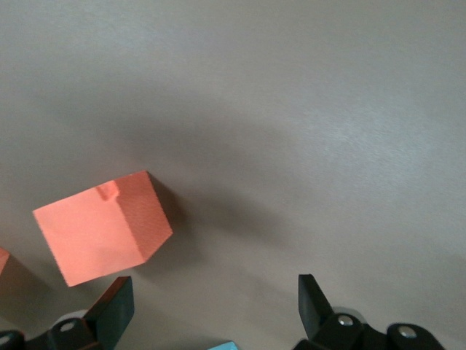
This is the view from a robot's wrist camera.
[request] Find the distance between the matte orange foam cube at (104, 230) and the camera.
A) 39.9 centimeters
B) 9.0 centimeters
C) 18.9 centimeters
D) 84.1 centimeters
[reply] C)
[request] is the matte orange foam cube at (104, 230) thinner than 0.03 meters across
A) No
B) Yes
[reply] A)
